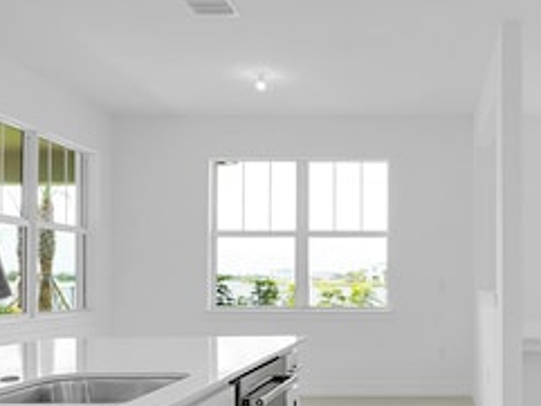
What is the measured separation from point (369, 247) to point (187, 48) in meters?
2.80

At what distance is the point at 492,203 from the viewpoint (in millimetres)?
6231

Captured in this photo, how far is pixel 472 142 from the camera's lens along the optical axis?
285 inches

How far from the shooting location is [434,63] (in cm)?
562

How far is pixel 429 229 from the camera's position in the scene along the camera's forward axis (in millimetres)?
7256

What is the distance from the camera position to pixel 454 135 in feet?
23.9

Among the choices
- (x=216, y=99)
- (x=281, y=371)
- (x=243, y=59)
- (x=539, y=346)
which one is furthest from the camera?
(x=216, y=99)

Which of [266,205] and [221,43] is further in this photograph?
[266,205]

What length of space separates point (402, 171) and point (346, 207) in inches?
26.2

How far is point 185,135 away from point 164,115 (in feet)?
0.87

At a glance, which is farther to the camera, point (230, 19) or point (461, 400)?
point (461, 400)

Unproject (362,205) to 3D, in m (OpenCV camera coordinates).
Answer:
(0.92, 0.02, 7.53)

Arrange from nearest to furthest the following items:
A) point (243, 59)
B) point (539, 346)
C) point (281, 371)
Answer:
1. point (281, 371)
2. point (539, 346)
3. point (243, 59)

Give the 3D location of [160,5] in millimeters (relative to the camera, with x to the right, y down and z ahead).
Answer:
(-598, -1138, 4823)

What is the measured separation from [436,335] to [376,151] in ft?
6.16

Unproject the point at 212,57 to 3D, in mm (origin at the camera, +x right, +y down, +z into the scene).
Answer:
(-377, -1035, 5829)

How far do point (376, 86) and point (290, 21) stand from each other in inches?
63.5

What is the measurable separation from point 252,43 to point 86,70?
1.60 meters

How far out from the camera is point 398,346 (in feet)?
23.6

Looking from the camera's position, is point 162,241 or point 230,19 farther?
point 162,241

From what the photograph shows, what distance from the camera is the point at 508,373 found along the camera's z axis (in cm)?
435

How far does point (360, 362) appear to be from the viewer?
725 centimetres

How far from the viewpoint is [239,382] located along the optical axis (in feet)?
7.81
